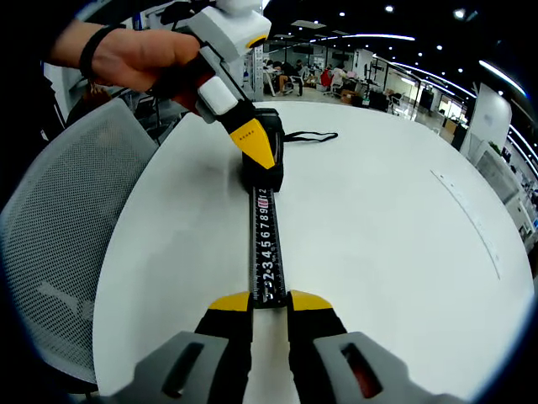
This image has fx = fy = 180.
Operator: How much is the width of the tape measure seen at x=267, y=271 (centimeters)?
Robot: 2.2 centimeters
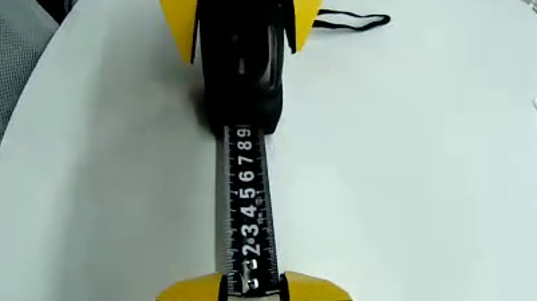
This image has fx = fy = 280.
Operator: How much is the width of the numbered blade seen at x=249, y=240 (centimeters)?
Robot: 2.2 centimeters
